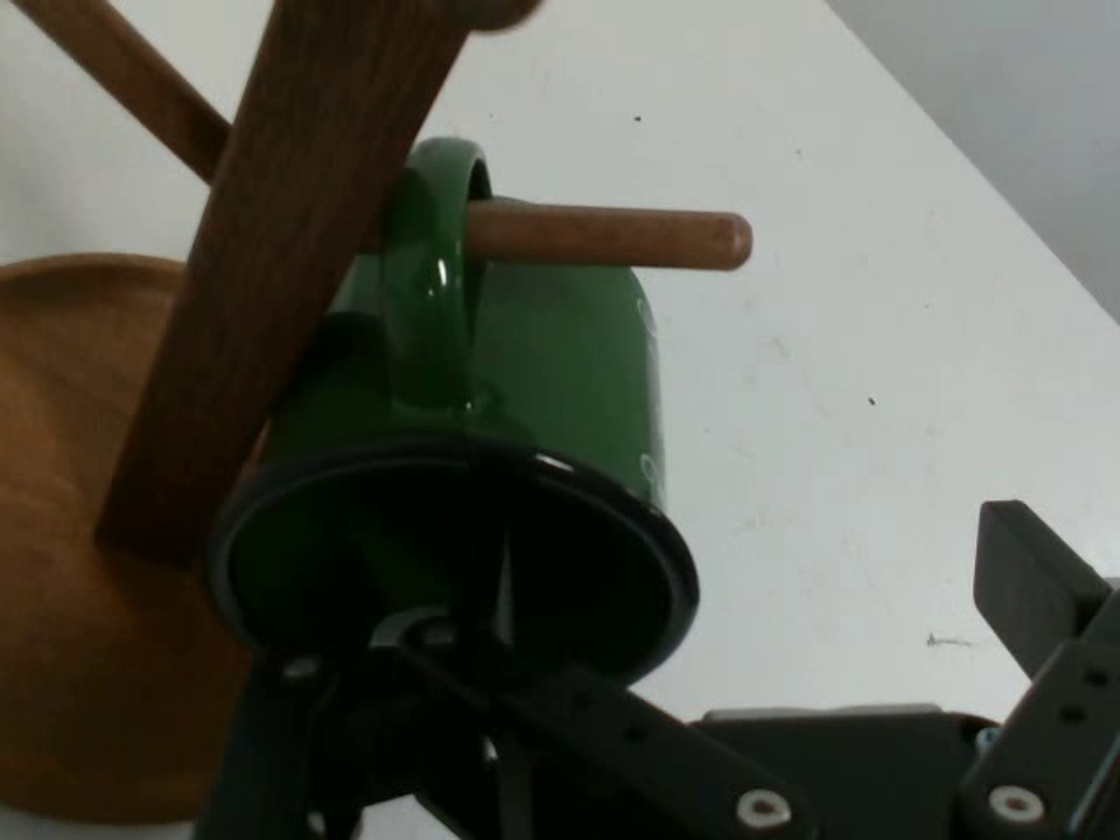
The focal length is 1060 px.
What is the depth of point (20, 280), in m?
0.278
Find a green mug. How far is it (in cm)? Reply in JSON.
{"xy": [464, 445], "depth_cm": 16.2}
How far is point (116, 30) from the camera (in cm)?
16.6
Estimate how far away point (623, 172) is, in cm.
43.5
